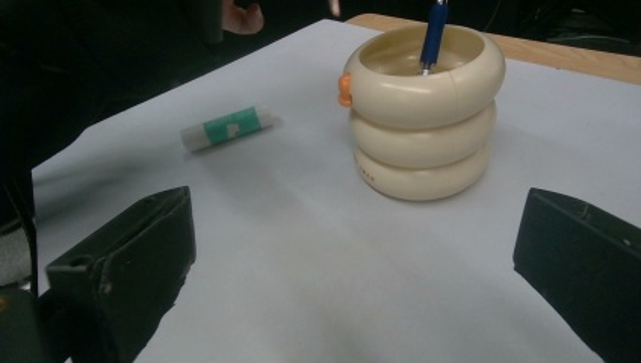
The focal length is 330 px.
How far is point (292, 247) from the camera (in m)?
0.240
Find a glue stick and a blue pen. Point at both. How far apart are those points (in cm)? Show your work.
Glue stick: pixel (239, 124), depth ≈ 34.9 cm
Blue pen: pixel (428, 64), depth ≈ 23.1 cm
Gap across the image ≈ 16.3 cm
Depth gap = 34.9 − 23.1 = 11.8 cm
Straight-line distance = √(gap across the image² + depth gap²) = √(16.3² + 11.8²) = 20.1 cm
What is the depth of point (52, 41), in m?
0.199
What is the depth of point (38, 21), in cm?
19.2
